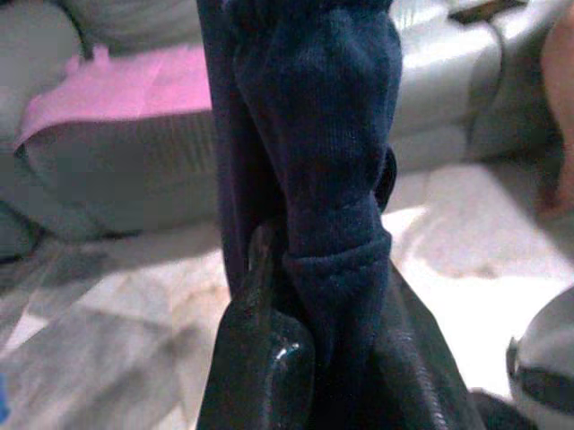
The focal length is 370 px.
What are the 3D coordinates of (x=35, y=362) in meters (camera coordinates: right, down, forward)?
(-0.634, 0.369, 0.894)

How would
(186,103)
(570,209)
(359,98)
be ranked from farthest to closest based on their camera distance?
(570,209)
(186,103)
(359,98)

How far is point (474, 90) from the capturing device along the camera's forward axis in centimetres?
84.2

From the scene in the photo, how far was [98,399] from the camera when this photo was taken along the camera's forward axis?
815 mm

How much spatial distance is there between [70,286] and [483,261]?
1.13 meters

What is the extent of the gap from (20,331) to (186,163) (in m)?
0.65

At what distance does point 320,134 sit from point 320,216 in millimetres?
13

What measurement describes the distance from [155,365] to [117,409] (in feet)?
0.38

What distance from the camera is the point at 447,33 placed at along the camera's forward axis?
821mm

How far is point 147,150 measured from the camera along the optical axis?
0.80 meters

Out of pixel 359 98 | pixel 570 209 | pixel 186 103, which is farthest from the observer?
pixel 570 209

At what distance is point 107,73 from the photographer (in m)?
0.92

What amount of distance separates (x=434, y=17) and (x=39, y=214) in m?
1.15

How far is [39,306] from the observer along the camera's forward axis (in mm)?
994

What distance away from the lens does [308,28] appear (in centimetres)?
5.7

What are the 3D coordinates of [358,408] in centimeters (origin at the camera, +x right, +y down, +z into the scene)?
(1.1, 3.1, 5.8)

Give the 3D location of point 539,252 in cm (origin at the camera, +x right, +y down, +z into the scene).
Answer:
(63.1, 9.4, 89.9)

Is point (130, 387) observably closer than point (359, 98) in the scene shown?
No

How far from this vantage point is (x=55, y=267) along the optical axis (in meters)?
1.08

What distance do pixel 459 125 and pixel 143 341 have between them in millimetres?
982

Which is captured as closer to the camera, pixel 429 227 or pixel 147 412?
pixel 147 412

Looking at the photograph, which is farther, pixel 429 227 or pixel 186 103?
pixel 429 227

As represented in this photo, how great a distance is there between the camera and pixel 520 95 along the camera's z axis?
2.864 feet
